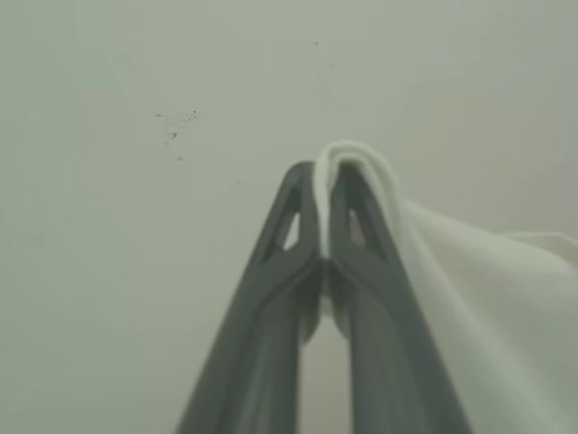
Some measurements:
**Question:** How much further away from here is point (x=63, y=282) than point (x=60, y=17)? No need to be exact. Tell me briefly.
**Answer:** 6 cm.

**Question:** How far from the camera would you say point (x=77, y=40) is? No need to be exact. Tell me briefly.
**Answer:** 38 cm, roughly.

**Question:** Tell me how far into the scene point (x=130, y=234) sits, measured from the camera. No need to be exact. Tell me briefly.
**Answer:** The depth is 45 cm.

